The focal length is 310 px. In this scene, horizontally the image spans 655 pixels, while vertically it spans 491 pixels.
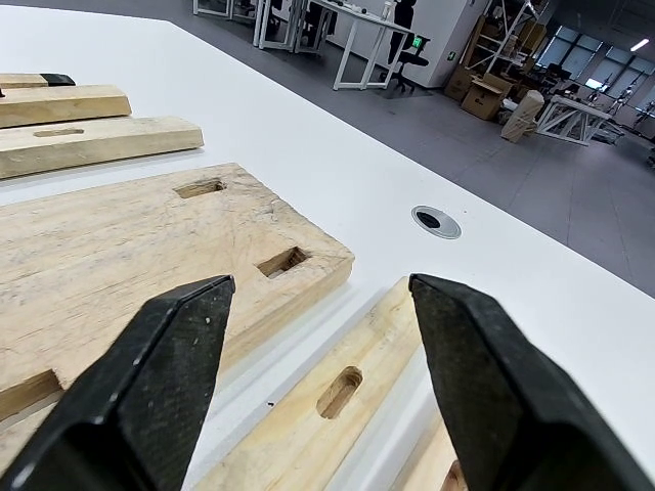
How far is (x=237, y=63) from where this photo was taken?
55.1 cm

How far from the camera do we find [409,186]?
0.389m

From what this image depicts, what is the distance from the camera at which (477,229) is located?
35.9 cm

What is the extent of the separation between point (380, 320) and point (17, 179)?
0.262 metres

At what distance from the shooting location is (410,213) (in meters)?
0.343

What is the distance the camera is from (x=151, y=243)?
17.2 centimetres

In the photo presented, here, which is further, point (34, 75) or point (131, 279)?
point (34, 75)

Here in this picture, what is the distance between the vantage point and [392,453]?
0.156 meters

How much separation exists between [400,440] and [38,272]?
7.54 inches

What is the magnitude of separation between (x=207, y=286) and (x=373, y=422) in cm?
12.2

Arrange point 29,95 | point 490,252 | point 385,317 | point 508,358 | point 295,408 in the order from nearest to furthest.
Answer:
point 508,358 → point 295,408 → point 385,317 → point 29,95 → point 490,252

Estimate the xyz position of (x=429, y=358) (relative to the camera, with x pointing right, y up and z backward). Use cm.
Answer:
(3.0, -2.7, -8.8)

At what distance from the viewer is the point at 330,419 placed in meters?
0.132

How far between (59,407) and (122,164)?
0.263m

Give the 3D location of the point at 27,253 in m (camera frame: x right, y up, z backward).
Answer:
(-0.141, 0.006, -0.146)

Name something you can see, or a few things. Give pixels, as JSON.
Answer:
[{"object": "office chair", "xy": [406, 59]}]

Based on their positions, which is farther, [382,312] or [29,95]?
[29,95]

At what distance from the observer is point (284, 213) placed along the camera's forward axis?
0.229 m
